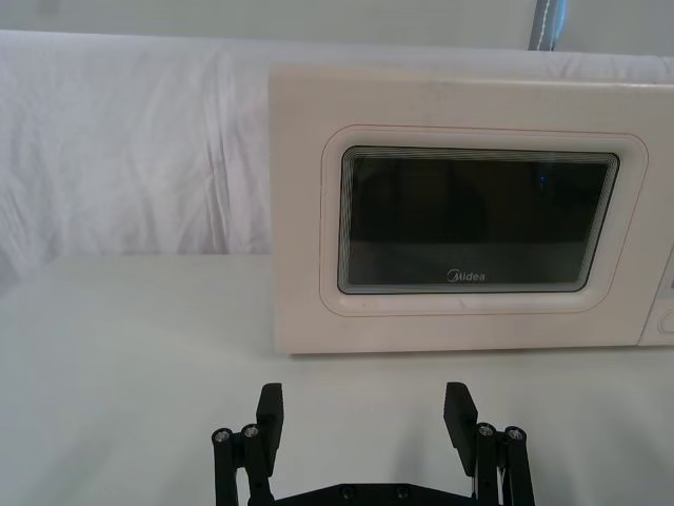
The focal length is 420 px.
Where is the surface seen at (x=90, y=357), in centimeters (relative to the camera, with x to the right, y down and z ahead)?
(-23.9, 10.0, 39.6)

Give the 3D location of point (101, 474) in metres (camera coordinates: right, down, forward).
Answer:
(-0.162, 0.150, 0.281)

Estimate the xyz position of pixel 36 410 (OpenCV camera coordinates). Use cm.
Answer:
(-24.4, 12.6, 33.2)

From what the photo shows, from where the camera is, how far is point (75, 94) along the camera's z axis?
0.597 meters

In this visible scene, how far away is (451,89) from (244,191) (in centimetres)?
43.5

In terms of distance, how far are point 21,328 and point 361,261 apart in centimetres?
37.1

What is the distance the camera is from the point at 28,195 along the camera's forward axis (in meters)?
0.636

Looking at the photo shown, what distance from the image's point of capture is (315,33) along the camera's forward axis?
83.4cm

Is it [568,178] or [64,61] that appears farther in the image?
[64,61]

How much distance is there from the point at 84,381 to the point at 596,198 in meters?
0.472

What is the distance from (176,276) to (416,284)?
0.346m

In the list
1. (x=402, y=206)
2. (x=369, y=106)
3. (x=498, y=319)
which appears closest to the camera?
(x=369, y=106)

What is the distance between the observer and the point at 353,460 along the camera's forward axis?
295 mm

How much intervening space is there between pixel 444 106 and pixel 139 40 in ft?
1.649

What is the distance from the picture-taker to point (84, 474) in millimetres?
280

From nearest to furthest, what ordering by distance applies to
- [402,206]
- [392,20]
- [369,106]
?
[369,106] < [402,206] < [392,20]

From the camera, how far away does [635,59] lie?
0.670 m

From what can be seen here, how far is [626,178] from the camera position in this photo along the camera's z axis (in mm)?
341

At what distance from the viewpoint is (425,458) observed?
0.977ft

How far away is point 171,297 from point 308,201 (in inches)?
11.00

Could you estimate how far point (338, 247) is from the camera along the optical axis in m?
0.340

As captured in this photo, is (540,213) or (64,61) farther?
(64,61)

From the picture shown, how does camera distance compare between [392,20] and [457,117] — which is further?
[392,20]
